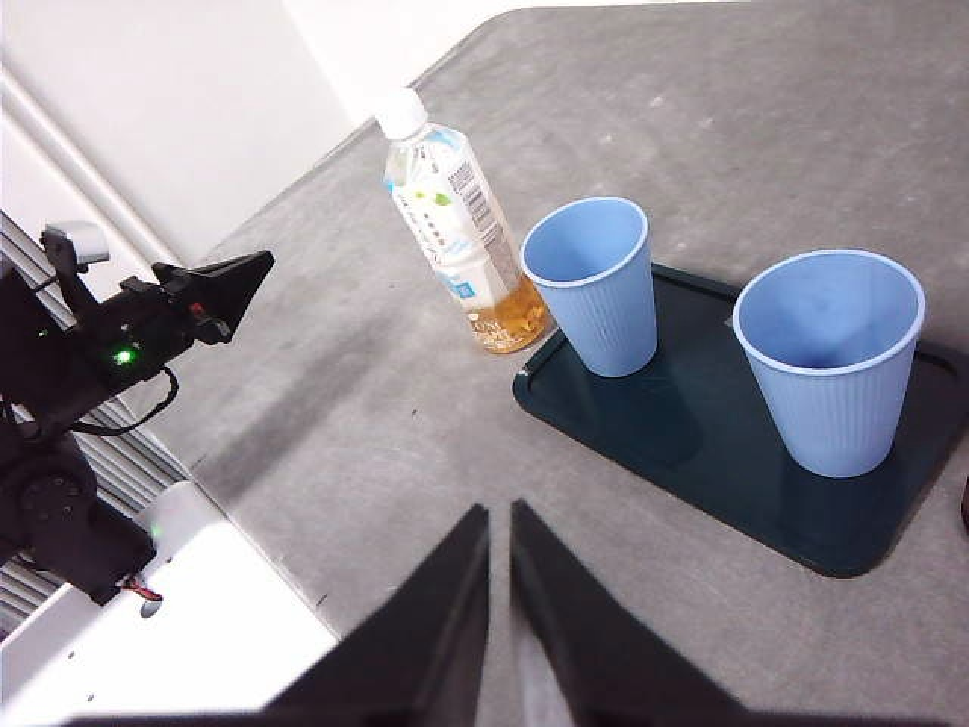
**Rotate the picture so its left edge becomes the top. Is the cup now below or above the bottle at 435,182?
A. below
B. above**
A. below

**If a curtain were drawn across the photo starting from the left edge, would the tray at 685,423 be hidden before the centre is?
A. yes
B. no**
B. no

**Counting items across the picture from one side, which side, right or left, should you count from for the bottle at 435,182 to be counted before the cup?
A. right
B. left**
B. left

